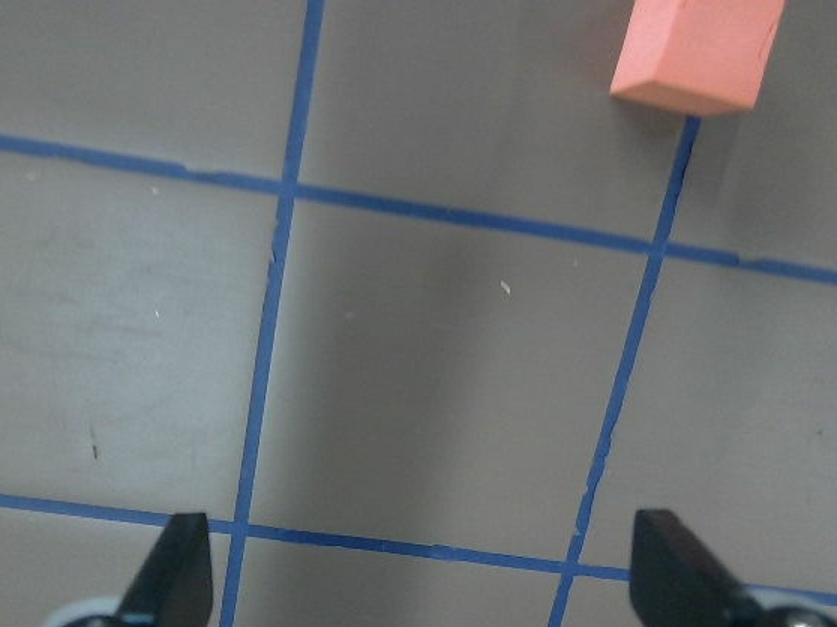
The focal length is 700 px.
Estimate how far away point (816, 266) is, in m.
0.461
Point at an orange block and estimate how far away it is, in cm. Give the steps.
Position in the image: (695, 56)
Opposite edges: (627, 30), (765, 64)
Span in pixels = sqrt((765 - 627)**2 + (64 - 30)**2) = 142 px
Actual span ~ 8.0 cm
Depth = focal length * actual span / span in pixels = 700 * 8.0 / 142 = 39.4 cm
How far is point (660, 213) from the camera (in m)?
0.448
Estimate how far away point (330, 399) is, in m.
0.470
